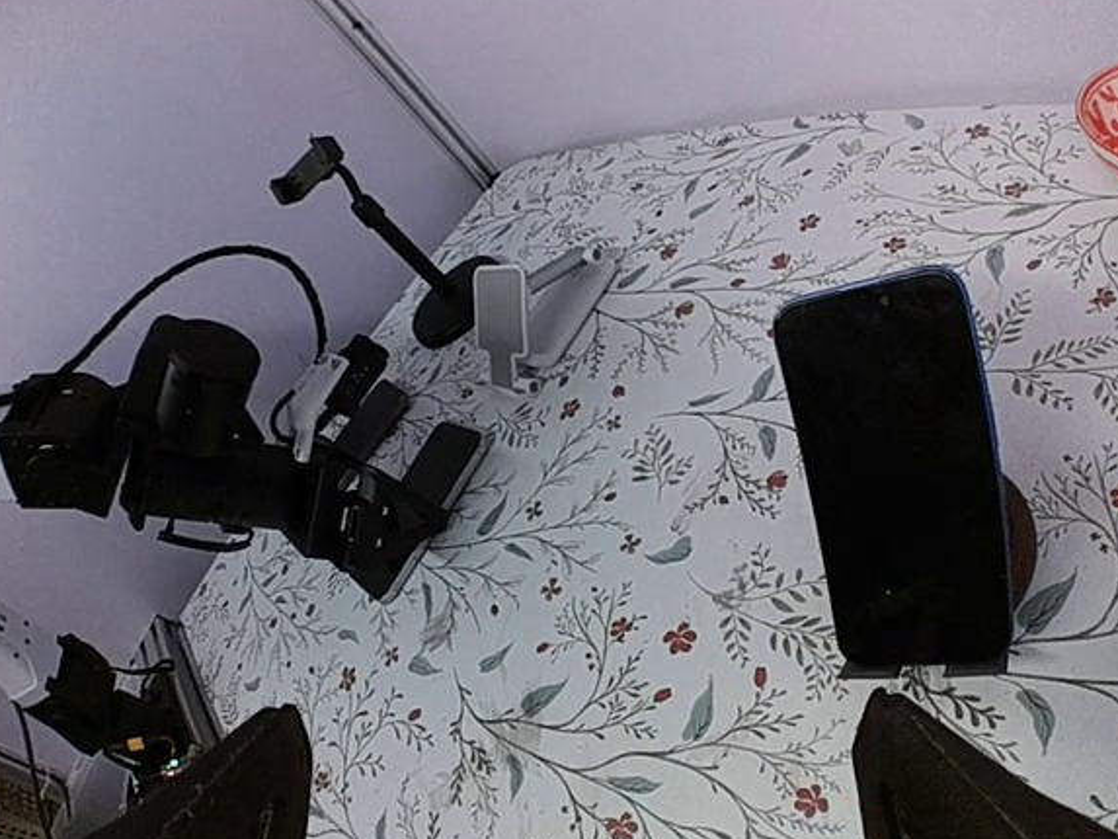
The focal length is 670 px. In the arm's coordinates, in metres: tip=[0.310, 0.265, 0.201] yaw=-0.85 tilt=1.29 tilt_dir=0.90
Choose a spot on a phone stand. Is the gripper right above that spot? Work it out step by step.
Phone stand: at (1023, 537)
Spot straight below the gripper: (855, 835)
Gap right in the image: about 0.101 m
Gap up in the image: about 0.094 m
Image right, in the arm's axes = (cos(yaw), sin(yaw)) = (cos(-0.85), sin(-0.85)) = (0.660, -0.751)
Image up, in the arm's axes = (-sin(yaw), cos(yaw)) = (0.751, 0.660)
Move = gap right * image right + gap up * image up = 0.101 * (0.660, -0.751) + 0.094 * (0.751, 0.660) = (0.137, -0.014) m
Target = tip + move = (0.310, 0.265) + (0.137, -0.014) = (0.447, 0.251) m
Length of the move = sqrt(0.137^2 + (-0.014)^2) = 0.138 m
Lined up (within 0.02 m)? 0.138 >= 0.02, so no
